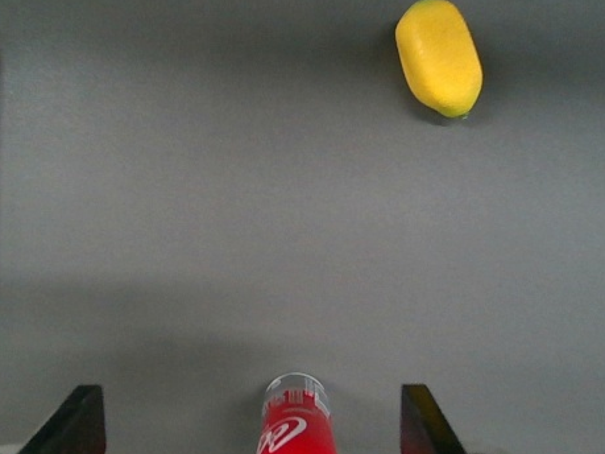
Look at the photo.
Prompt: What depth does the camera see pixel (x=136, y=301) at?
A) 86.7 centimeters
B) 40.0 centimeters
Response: B)

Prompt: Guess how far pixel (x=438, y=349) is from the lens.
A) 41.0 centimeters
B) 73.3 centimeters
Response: A)

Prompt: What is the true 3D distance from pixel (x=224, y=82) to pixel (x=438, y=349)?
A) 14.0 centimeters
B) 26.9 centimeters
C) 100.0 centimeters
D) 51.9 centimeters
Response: B)

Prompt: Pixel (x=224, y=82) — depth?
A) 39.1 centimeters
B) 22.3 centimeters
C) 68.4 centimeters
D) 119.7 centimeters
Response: A)

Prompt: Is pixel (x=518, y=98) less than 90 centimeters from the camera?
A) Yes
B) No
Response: A)

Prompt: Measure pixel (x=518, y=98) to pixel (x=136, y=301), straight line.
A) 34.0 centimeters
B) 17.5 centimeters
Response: A)

